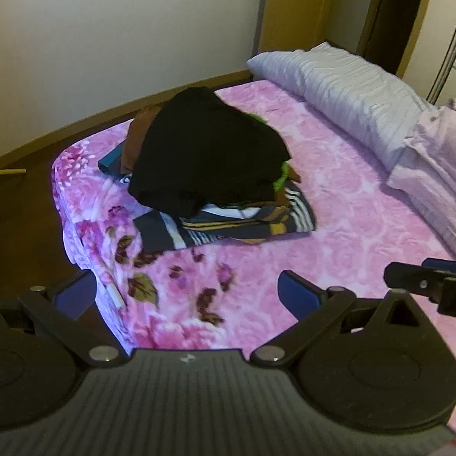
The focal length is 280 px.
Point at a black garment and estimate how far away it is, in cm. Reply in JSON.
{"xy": [205, 151], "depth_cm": 51.1}
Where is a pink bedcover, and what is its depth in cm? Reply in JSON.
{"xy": [213, 295], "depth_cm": 40.4}
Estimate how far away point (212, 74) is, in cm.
174.1
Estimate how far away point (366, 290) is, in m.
0.395
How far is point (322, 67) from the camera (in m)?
0.814
